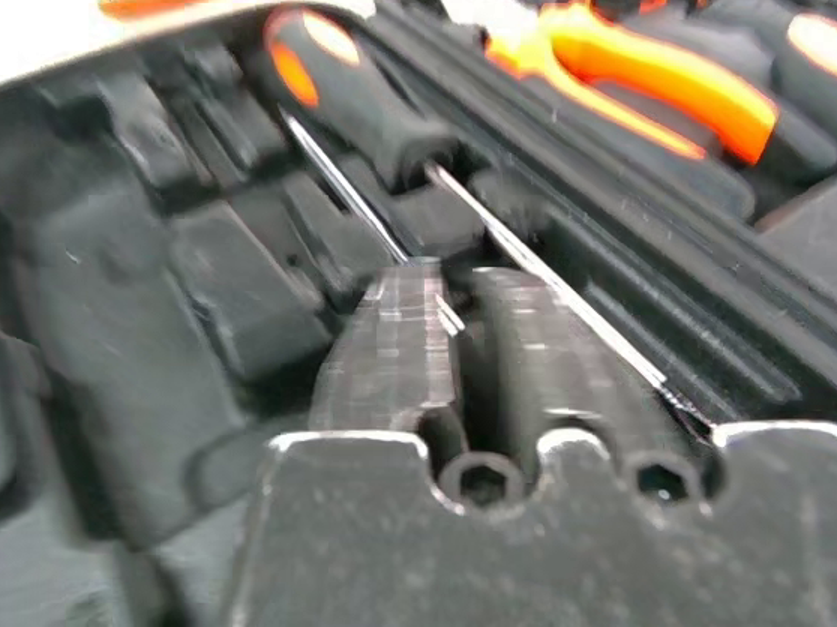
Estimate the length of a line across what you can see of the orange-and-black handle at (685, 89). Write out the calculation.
True size ≈ 9.8 cm
Edges: (541, 16), (836, 166)
Size in the image = √((836 − 541)² + (166 − 16)²) = 331 px
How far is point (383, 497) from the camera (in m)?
0.046
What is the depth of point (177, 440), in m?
0.121
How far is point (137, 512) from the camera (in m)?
0.111
